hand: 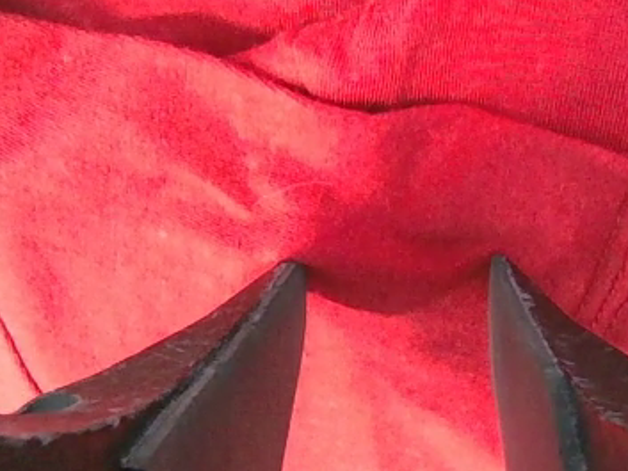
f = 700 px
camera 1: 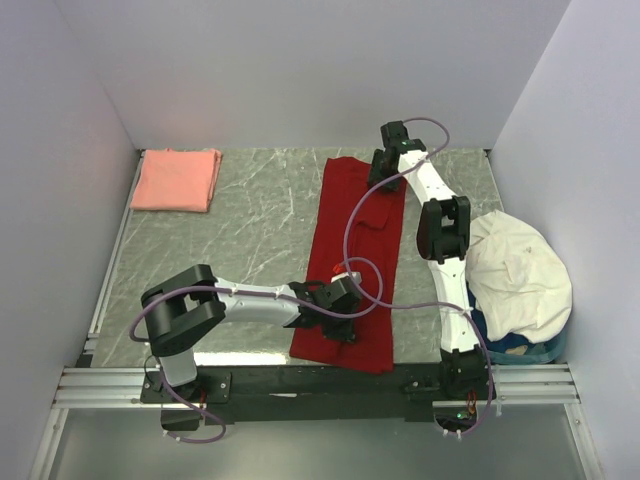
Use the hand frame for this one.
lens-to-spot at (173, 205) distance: 0.153 metres
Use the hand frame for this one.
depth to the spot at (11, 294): 0.179 metres
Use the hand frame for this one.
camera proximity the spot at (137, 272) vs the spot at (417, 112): the spot at (417, 112)
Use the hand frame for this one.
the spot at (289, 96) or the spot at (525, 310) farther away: the spot at (289, 96)
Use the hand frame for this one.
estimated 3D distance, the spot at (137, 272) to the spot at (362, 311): 0.052 metres
